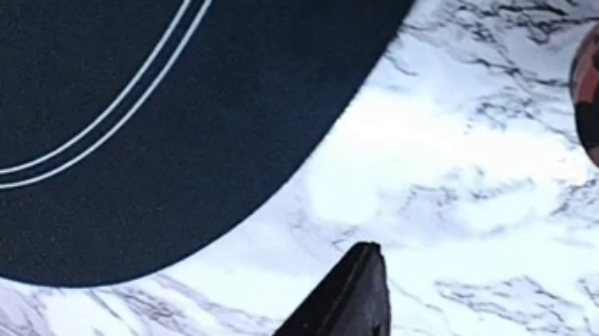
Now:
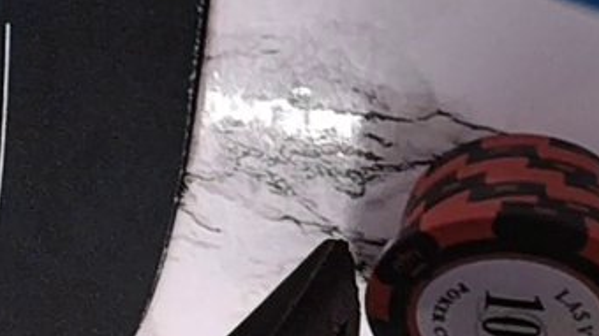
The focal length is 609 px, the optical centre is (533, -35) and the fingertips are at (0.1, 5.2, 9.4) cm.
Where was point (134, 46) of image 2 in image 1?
out of view
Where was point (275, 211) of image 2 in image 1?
[471, 56]
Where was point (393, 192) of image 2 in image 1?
[568, 41]
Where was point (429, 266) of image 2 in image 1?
out of view
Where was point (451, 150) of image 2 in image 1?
out of view
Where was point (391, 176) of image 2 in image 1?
[571, 28]
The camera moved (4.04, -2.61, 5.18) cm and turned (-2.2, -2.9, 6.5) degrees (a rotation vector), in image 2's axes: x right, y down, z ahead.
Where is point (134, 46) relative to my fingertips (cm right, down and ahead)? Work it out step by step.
Match in image 1: out of view, so can't triangulate
Depth ≈ 8.6 cm
Right of the camera ≈ -6.7 cm
Down from the camera ≈ 1.4 cm
From the fingertips = (right, down, depth) - fingertips = (-6.7, 1.4, 8.6) - (0.1, 5.2, 9.4) = (-6.8, -3.8, -0.8) cm
Between the fingers? no
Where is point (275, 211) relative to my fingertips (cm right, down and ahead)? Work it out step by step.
Match in image 1: (471, 56)
Lens distortion: too large to triangulate
Depth ≈ 9.5 cm
Right of the camera ≈ -4.5 cm
Down from the camera ≈ 4.3 cm
From the fingertips = (right, down, depth) - fingertips = (-4.5, 4.3, 9.5) - (0.1, 5.2, 9.4) = (-4.6, -0.9, 0.1) cm
Between the fingers? maybe
